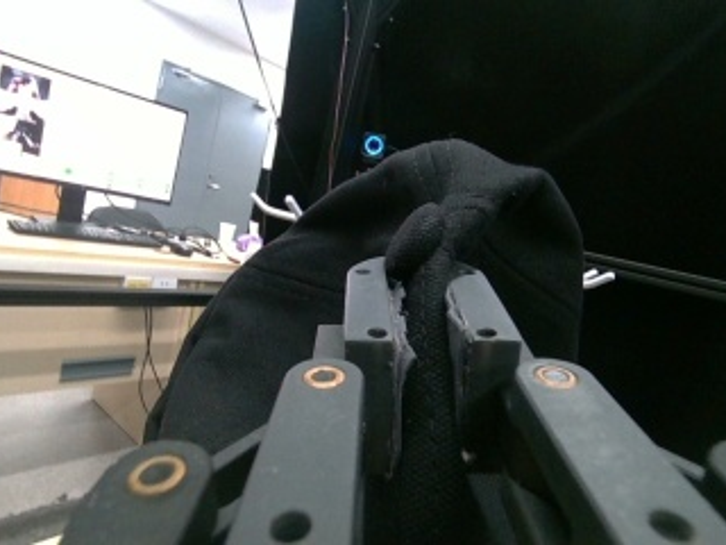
- how far between the spot at pixel 296,446 and the spot at pixel 130,350
(A) 1.66 m (B) 0.84 m (C) 1.18 m (D) 0.59 m
- (A)
- the depth at the spot at pixel 255,239?
(A) 0.72 m (B) 1.23 m (C) 0.42 m (D) 2.12 m
- (D)
- Depth to the spot at pixel 252,107, please.
(A) 2.87 m (B) 5.06 m (C) 1.62 m (D) 0.92 m
- (B)
